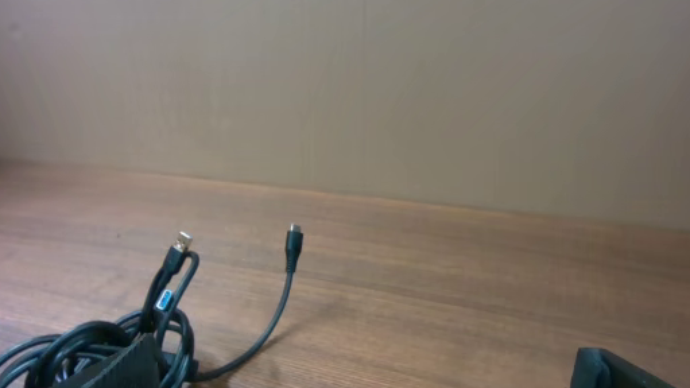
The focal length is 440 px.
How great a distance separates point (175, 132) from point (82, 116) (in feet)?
0.66

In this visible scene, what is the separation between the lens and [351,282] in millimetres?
459

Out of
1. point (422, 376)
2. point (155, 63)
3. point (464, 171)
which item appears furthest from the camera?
point (155, 63)

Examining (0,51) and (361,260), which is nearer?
(361,260)

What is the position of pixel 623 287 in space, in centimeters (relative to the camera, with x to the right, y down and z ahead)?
(28.4, 9.5, 42.3)

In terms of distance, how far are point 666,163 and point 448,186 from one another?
0.891 ft

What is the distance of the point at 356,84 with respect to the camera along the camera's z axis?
61.7 cm

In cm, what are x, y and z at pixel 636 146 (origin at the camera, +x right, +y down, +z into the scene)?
(36.0, -5.9, 51.6)

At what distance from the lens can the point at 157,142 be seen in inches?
30.89

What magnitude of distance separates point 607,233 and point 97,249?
0.63 meters

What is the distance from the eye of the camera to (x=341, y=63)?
2.015 feet

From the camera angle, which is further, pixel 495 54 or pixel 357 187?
pixel 357 187

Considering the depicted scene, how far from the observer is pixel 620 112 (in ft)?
1.67

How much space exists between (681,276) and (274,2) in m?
0.60

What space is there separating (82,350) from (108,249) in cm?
27.5

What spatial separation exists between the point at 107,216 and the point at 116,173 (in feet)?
0.67

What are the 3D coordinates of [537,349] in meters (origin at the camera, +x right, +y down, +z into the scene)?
(0.162, 0.131, 0.352)

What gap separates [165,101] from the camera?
2.448ft

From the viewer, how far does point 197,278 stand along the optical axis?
0.48 meters

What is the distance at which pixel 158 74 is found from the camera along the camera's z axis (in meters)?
0.73

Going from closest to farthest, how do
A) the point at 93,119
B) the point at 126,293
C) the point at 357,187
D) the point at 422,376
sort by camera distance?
1. the point at 422,376
2. the point at 126,293
3. the point at 357,187
4. the point at 93,119

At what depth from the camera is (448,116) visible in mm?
587

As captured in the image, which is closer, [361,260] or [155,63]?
[361,260]
